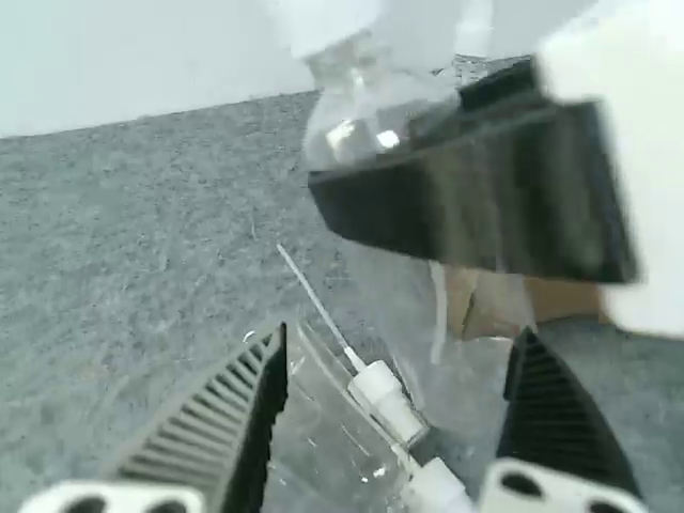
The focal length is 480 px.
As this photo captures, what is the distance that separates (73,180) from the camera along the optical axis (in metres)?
0.378

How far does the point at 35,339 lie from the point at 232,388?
0.788ft

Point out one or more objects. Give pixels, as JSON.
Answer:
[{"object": "clear uncapped bottle", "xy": [321, 448]}]

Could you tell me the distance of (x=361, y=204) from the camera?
0.098 m

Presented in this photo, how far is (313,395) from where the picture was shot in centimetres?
25.7

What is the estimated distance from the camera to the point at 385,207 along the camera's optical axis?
0.308ft

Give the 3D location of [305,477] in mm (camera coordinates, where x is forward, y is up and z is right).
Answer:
(230, -103, -17)

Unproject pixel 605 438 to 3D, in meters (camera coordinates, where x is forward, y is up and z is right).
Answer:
(0.085, -0.031, 0.046)

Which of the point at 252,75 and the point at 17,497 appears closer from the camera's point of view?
the point at 17,497

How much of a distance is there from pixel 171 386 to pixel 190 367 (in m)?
0.014

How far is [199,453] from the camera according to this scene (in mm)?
83

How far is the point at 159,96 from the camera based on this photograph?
0.434 m

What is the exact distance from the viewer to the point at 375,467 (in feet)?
0.765

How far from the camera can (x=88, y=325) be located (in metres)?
0.288

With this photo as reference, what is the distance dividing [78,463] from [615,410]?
0.272 meters

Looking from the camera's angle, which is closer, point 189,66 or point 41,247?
point 41,247

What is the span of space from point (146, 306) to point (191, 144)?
17.0 centimetres

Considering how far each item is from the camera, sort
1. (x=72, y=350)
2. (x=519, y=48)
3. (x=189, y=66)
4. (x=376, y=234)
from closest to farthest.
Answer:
(x=376, y=234) < (x=72, y=350) < (x=189, y=66) < (x=519, y=48)
